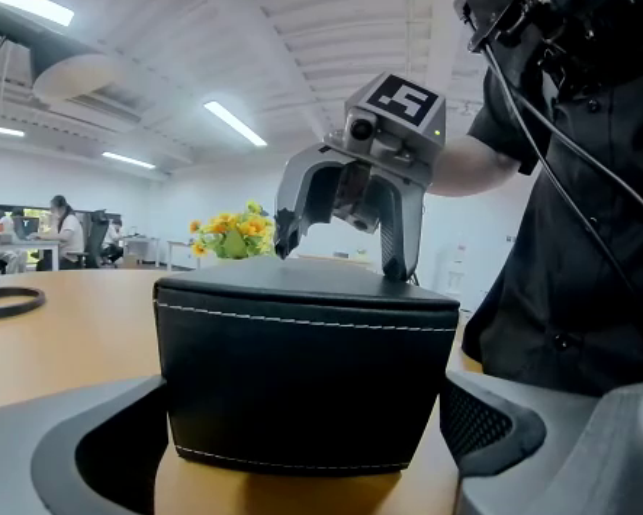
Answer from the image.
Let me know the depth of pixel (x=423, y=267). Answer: 10.8ft.
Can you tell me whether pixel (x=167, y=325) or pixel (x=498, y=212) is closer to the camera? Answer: Pixel (x=167, y=325).
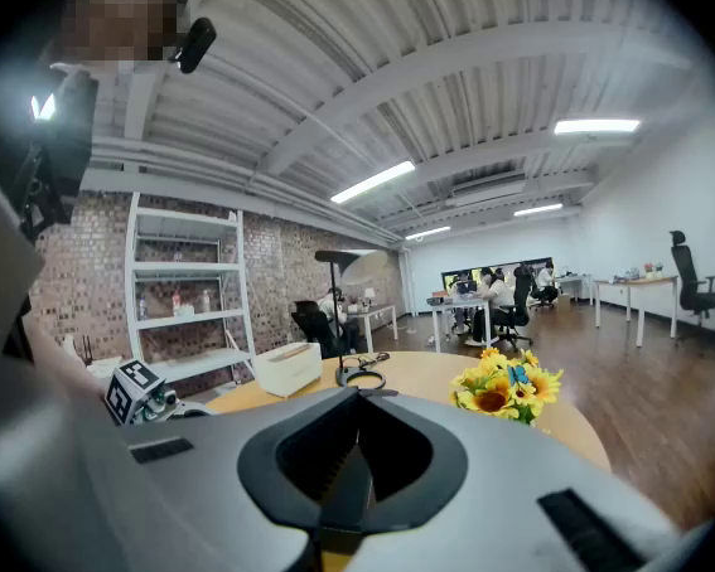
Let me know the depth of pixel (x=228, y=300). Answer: 6.7ft.
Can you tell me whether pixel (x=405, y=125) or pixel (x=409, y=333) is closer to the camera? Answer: Pixel (x=405, y=125).
